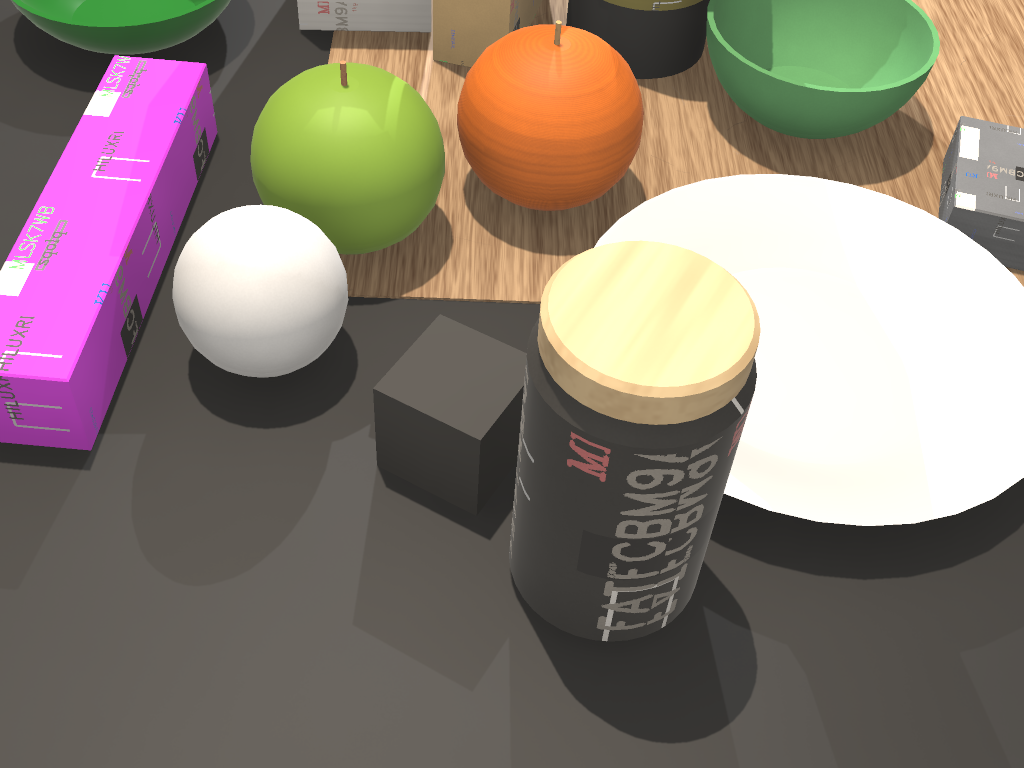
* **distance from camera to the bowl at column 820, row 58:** 63.7 cm.
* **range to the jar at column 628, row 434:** 32.7 cm.
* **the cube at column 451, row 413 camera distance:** 41.6 cm.
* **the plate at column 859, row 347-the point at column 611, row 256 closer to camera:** The point at column 611, row 256.
